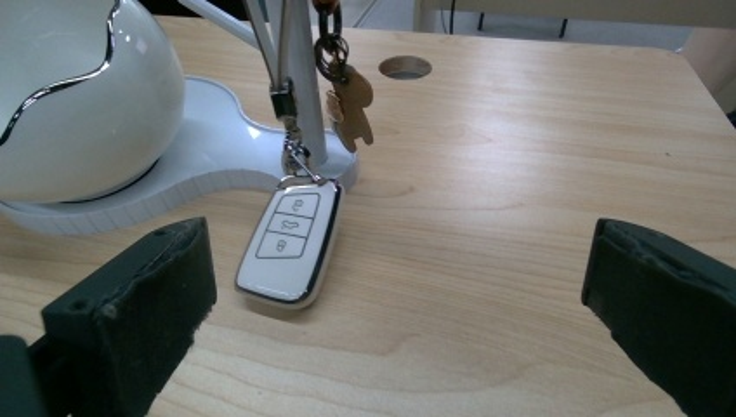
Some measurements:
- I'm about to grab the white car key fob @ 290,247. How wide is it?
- 0.039 m
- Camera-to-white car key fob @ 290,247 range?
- 0.178 m
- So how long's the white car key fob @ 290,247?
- 0.063 m
